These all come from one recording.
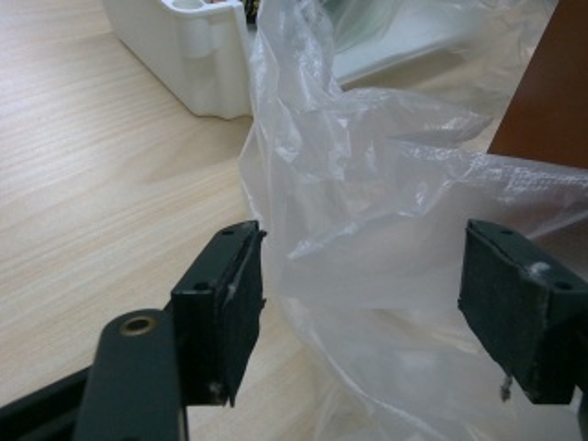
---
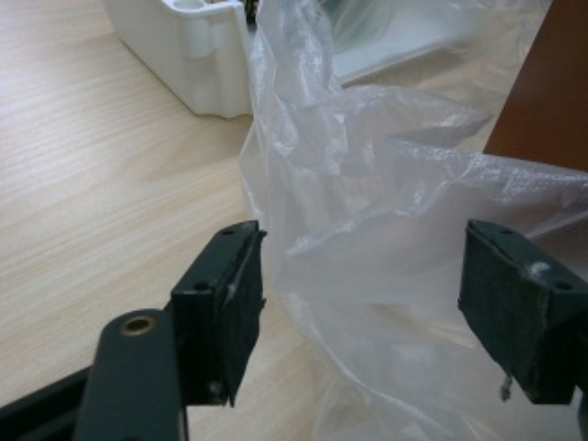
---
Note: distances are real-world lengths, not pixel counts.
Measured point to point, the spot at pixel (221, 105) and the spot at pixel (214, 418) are 186 millimetres apart.
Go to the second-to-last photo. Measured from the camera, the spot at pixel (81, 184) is 233 millimetres away.
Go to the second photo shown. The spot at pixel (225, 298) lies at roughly 74 millimetres from the camera.
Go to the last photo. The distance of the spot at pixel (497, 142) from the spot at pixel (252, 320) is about 125 millimetres.
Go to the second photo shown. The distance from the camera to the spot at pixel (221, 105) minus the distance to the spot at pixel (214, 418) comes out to 109 millimetres.
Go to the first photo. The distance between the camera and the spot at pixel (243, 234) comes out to 96 millimetres.
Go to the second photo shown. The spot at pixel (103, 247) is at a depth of 205 millimetres.
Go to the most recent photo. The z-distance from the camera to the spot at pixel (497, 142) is 156 millimetres.
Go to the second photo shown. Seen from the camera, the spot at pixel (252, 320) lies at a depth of 93 millimetres.
